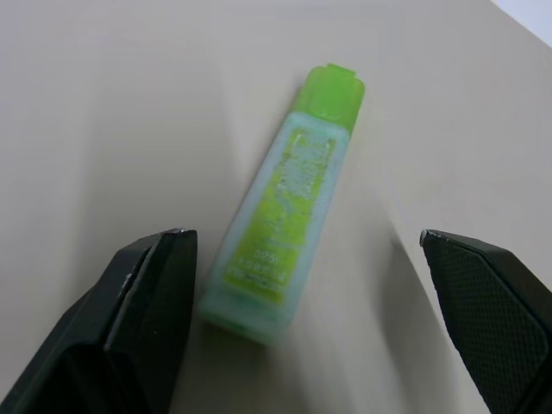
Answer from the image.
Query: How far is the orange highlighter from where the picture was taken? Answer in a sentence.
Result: I can't tell, because I don't see any orange highlighter.
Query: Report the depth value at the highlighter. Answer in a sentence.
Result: I'd estimate 99 millimetres.
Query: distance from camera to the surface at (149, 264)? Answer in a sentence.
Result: The camera is 69 millimetres from the surface at (149, 264).
